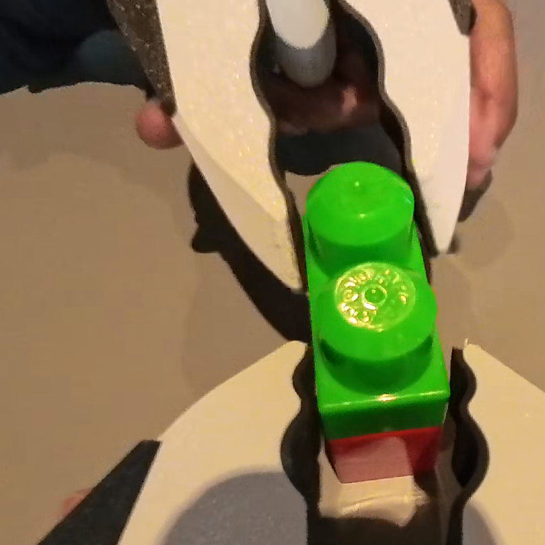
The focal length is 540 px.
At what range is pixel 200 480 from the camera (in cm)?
8.5

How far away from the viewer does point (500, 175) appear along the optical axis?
23.7 cm

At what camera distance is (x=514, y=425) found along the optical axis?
0.09m

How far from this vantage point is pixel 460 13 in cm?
15.2

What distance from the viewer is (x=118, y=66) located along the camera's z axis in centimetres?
33.3

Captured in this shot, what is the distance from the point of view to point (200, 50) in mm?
164

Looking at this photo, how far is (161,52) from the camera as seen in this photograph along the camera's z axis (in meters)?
0.17
